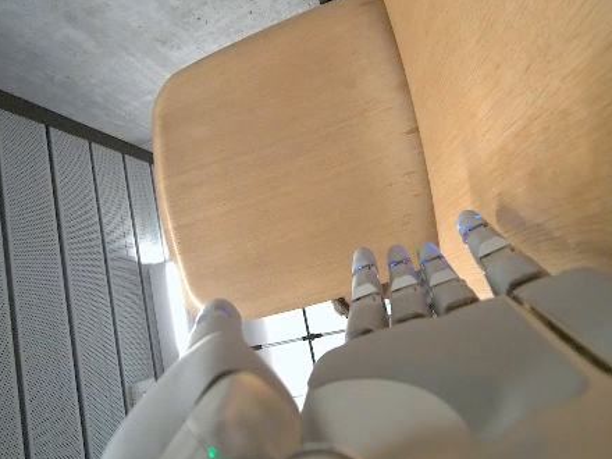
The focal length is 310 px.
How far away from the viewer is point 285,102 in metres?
0.496

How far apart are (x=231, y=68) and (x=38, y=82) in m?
1.400

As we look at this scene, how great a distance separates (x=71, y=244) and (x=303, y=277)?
152.4cm

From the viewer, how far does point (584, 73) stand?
0.379 ft

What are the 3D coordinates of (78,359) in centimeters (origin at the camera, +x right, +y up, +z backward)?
(-99.3, -52.8, -141.3)

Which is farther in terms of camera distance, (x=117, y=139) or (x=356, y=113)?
(x=117, y=139)

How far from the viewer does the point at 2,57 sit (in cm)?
126.7

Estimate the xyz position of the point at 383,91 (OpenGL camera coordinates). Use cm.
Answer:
(11.4, 18.5, -45.0)

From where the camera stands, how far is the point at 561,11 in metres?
0.123

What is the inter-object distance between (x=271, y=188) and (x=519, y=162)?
37.2cm

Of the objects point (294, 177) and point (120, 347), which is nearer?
point (294, 177)

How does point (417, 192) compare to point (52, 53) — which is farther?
point (52, 53)

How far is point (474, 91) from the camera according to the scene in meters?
0.200

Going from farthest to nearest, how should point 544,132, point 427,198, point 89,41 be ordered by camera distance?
point 89,41 → point 427,198 → point 544,132

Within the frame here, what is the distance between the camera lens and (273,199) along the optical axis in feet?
1.609

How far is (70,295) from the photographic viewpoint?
145.5 centimetres

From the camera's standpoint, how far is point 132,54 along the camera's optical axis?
54.15 inches

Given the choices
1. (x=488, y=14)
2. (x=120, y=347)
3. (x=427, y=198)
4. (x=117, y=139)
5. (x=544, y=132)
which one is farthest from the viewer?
(x=117, y=139)

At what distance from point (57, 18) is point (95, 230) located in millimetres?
862

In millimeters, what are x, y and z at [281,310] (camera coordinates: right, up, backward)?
(-35, -112, -460)

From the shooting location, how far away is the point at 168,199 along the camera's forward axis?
0.533 metres

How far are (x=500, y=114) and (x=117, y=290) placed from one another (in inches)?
74.59

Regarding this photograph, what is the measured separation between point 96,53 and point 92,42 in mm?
52
